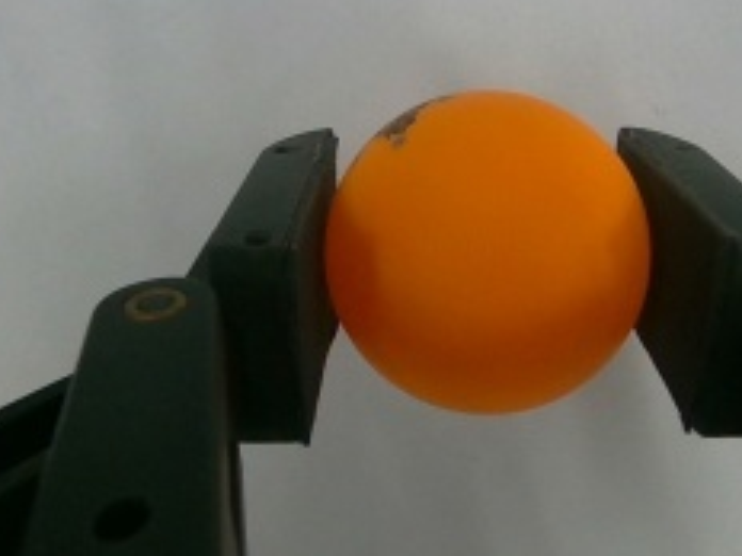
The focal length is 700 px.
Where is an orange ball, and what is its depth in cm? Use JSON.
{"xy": [487, 234], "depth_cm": 8.2}
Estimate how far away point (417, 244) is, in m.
0.08
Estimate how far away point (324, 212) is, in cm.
9.2
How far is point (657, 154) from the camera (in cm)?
9.5
